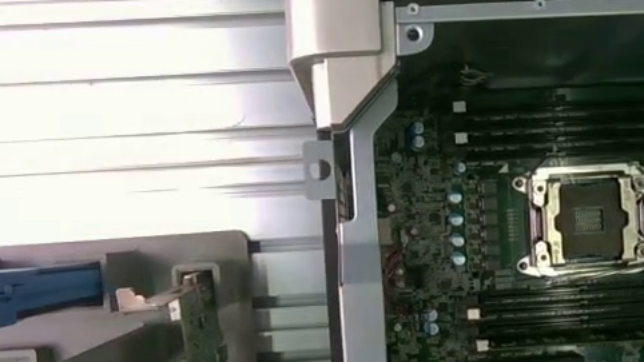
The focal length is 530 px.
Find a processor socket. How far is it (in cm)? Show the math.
Location: (589, 211)
Opposite edges: (585, 166), (591, 274)
Size in the image = sqrt((591 - 585)^2 + (274 - 166)^2) = 108 px
Physical size: about 7.4 cm
Depth = focal length * physical size / size in the image = 530 * 7.4 / 108 = 36.3 cm
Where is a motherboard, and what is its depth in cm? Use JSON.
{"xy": [584, 255], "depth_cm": 35.7}
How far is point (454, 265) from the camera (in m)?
0.357
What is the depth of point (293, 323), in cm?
37.4
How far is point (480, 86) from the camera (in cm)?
34.5
